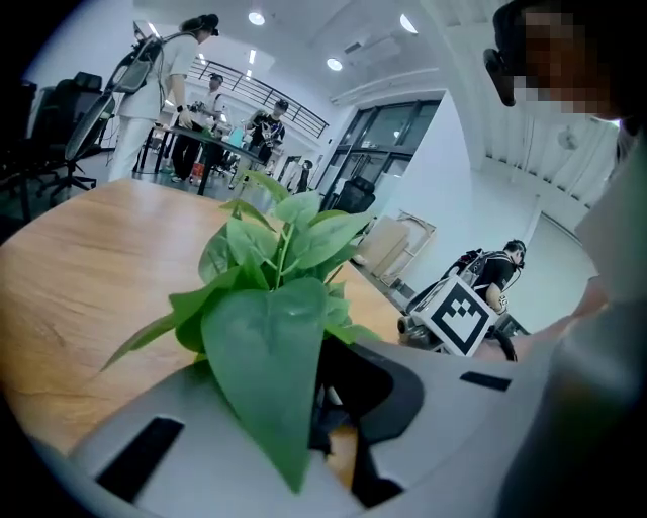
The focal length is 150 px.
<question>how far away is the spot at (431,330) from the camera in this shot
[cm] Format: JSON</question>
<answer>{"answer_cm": 11.5}</answer>
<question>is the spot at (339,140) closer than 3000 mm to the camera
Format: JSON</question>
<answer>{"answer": false}</answer>
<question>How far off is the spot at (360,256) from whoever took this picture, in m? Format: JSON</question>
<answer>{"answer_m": 2.597}</answer>
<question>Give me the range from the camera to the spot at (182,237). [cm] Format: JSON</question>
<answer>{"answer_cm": 27.2}</answer>
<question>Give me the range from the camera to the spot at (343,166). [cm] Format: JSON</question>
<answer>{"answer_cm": 442.8}</answer>
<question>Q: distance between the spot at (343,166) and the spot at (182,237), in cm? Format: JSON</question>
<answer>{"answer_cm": 514.6}</answer>
